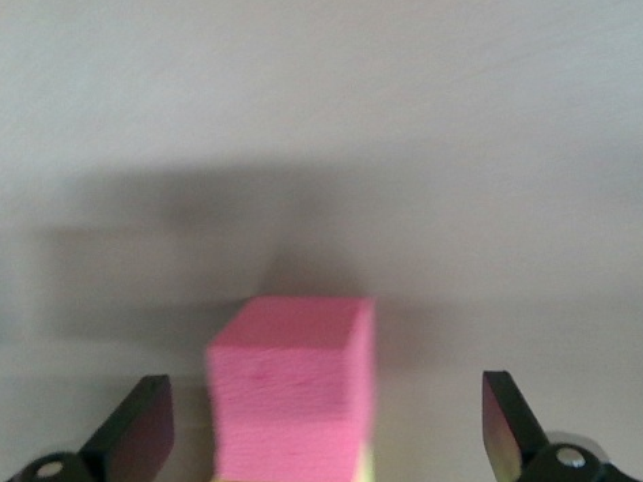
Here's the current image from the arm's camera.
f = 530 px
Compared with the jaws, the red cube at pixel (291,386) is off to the left.
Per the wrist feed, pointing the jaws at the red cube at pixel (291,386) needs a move down.
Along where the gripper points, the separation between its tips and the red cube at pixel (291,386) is 5 cm.
